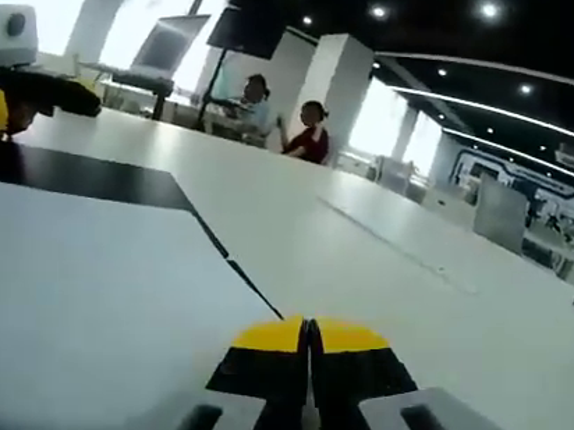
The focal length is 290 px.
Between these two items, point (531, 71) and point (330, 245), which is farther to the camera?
point (531, 71)

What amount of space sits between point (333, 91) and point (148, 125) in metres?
4.050

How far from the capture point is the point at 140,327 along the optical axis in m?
0.110

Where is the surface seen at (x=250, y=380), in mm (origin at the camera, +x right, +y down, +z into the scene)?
(-11, 45, 70)

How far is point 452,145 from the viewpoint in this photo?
17.015 ft

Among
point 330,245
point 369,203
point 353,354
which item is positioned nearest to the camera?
point 353,354

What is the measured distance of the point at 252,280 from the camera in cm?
18.5

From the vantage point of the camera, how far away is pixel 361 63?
413.1 centimetres

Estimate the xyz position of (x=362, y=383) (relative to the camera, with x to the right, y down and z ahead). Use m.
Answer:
(0.019, 0.045, 0.067)

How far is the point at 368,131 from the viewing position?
505.4 centimetres

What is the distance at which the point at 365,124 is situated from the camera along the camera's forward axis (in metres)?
4.984

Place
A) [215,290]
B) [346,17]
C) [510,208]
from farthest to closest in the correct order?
[346,17]
[510,208]
[215,290]

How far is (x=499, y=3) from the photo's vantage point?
1758mm

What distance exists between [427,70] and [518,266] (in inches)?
187.06

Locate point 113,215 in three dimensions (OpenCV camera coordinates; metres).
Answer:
(-0.126, 0.003, 0.187)

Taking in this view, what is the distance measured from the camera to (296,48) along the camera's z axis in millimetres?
4417

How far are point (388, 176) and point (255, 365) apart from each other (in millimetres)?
3166

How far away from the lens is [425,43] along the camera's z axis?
328.1 centimetres

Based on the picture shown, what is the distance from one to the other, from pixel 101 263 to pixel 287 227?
19.8 cm

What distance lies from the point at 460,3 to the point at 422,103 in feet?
9.790

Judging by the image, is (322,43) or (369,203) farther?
(322,43)

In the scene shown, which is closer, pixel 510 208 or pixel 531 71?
pixel 510 208

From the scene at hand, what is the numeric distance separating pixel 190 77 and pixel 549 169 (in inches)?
269.42
